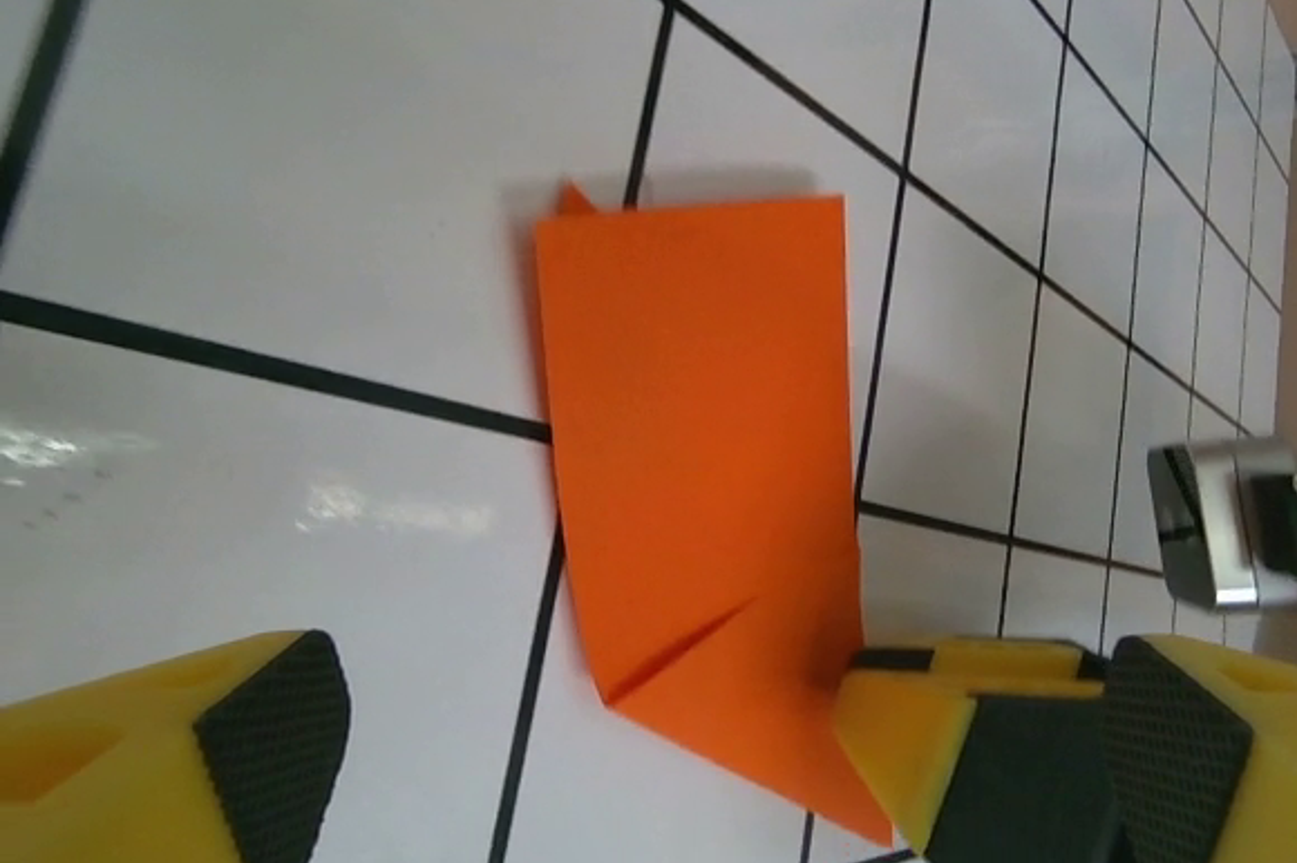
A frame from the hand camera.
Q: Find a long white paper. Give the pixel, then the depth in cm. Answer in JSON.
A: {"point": null, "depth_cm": null}
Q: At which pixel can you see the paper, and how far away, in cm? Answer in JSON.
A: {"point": [705, 461], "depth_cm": 20.0}
